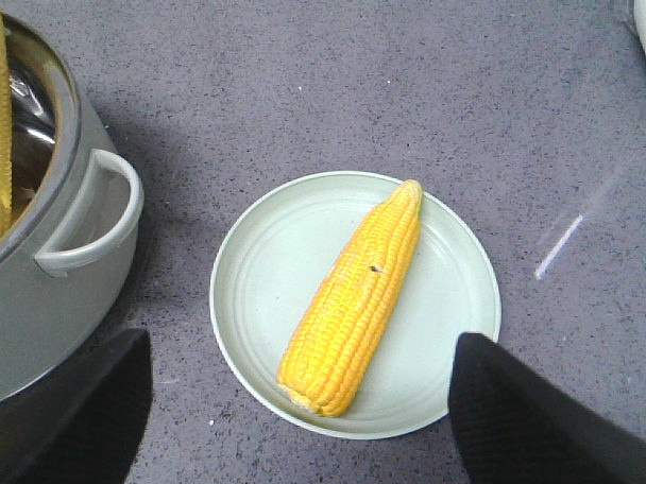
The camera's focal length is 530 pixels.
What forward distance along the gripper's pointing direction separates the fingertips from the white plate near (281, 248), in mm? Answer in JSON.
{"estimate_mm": 263}
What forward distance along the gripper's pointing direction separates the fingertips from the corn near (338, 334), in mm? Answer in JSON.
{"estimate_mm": 174}
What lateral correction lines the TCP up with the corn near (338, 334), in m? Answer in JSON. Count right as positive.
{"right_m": 0.02}
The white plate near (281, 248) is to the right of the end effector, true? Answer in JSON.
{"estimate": false}
